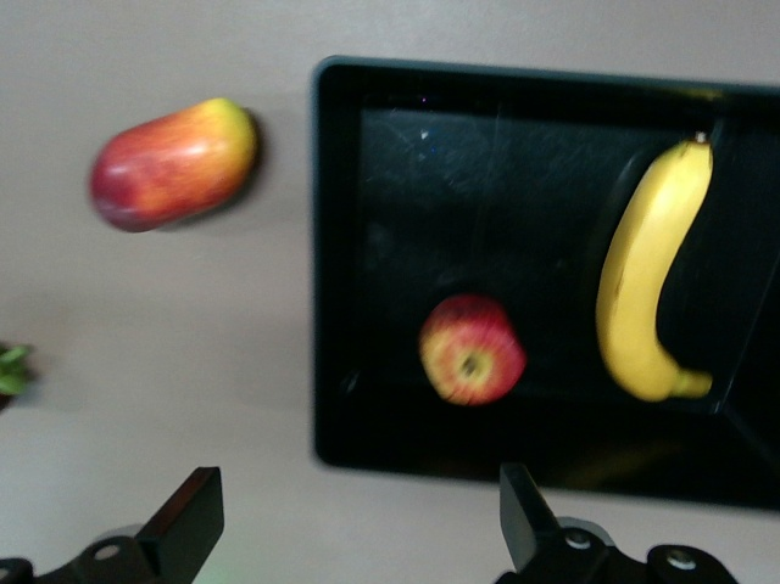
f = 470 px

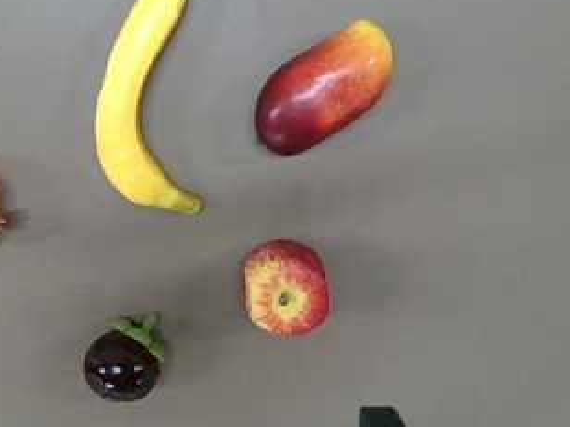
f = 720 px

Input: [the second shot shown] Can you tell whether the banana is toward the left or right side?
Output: Left.
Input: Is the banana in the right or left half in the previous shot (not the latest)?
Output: Right.
